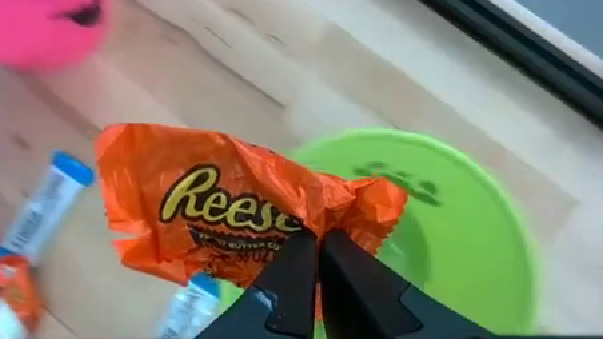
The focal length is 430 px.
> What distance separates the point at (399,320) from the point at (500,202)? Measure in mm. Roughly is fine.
About 165 mm.
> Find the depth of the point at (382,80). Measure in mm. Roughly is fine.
Around 330 mm.
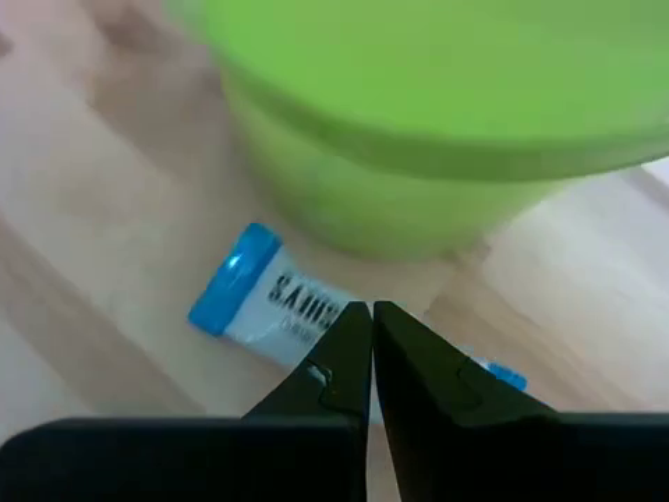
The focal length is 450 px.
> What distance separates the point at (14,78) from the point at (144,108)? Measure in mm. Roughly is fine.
About 48 mm.
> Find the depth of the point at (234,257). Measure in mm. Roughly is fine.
Around 130 mm.
